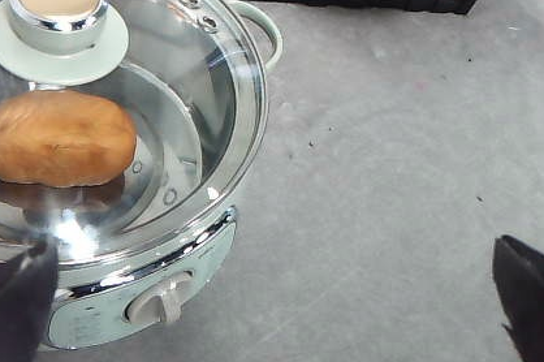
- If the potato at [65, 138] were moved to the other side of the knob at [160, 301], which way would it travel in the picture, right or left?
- right
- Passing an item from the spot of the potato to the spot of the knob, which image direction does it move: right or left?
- right
